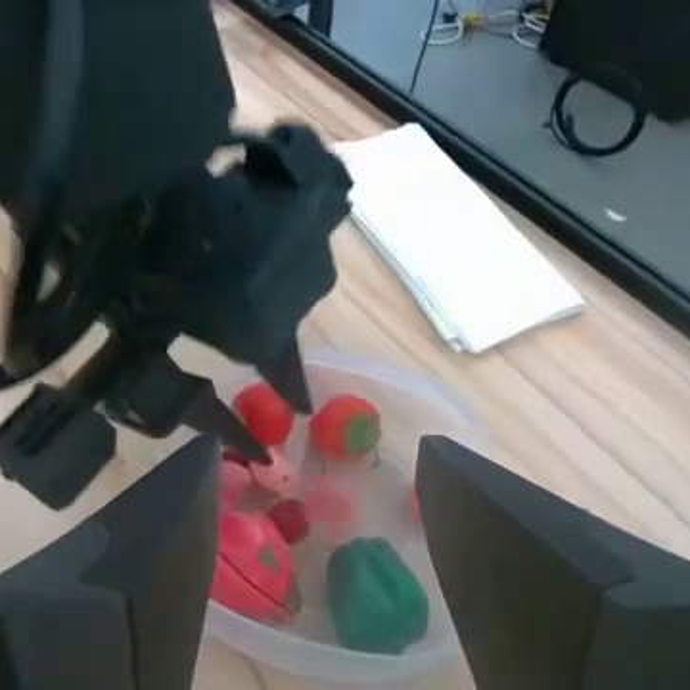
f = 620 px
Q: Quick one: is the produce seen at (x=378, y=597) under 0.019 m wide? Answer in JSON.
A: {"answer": false}
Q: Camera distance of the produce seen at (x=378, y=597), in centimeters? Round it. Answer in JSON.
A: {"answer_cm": 29}
